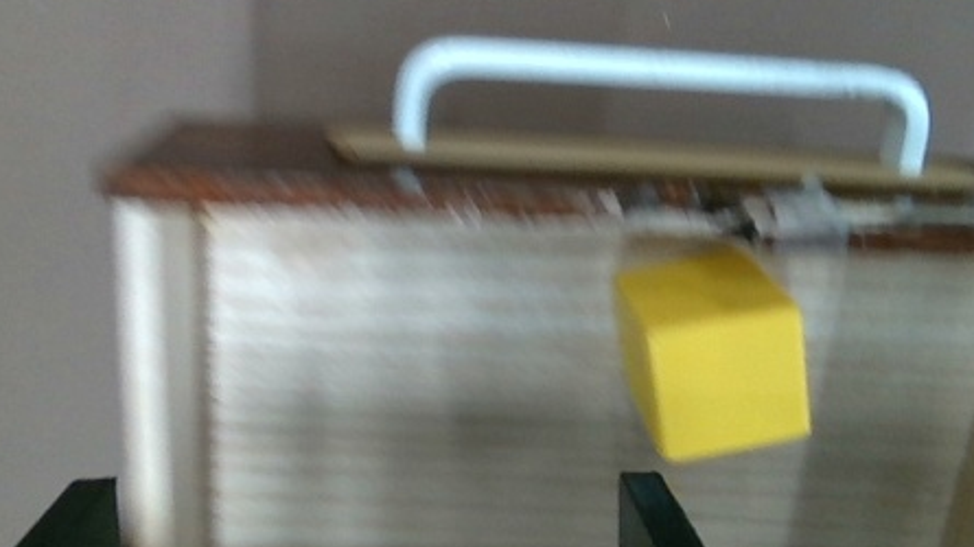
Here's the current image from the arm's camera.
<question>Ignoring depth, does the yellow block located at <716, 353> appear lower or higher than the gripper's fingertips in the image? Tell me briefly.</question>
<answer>In the image, the yellow block located at <716, 353> appears higher than the gripper's fingertips.</answer>
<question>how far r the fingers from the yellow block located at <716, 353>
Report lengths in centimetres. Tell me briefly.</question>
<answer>The gap is 13.8cm.</answer>
